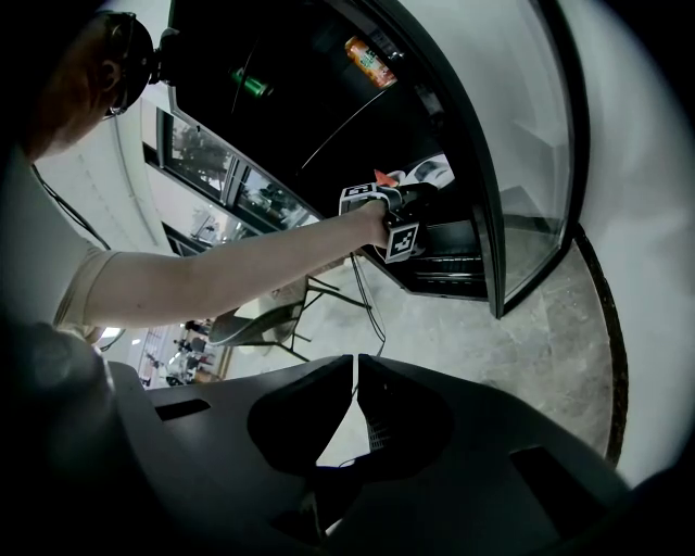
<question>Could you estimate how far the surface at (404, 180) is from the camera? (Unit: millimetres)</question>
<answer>383 millimetres</answer>
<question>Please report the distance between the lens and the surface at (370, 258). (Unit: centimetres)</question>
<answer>54.5 centimetres</answer>
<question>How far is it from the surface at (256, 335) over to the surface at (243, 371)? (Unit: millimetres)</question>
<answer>2252 millimetres</answer>
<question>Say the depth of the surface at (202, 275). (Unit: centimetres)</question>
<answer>15.4 centimetres</answer>
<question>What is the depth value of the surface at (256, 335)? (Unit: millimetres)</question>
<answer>552 millimetres</answer>
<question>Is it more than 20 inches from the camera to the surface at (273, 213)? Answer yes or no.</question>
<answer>yes</answer>
